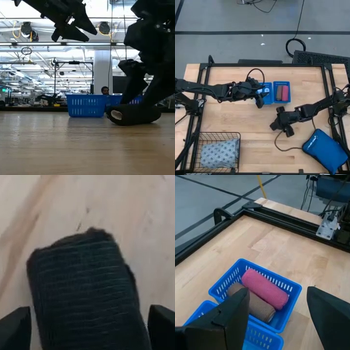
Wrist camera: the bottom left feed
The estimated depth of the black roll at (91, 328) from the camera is 0.10 m.
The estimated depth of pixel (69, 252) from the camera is 0.11 m.
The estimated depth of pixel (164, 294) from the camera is 0.15 m.
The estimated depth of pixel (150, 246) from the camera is 0.16 m.
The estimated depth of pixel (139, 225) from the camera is 0.16 m.
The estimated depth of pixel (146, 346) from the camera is 0.10 m.
